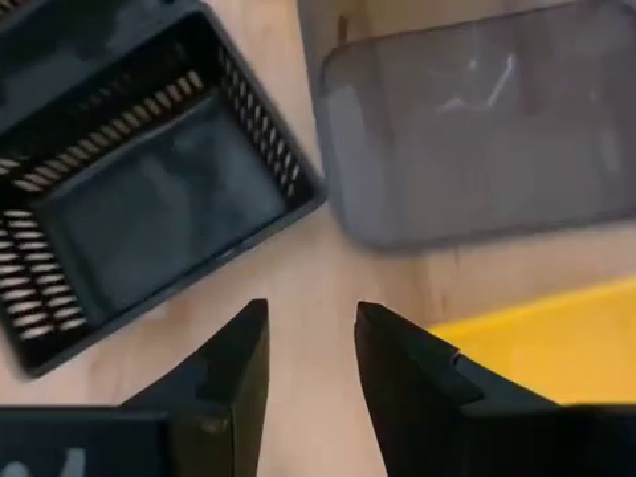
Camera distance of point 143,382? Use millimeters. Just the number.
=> 223
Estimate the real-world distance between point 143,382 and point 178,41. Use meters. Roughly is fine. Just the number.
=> 0.17
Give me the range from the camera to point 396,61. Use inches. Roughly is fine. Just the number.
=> 10
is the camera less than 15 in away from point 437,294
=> yes
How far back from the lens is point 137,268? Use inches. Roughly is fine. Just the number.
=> 9
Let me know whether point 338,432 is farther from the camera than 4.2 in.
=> yes
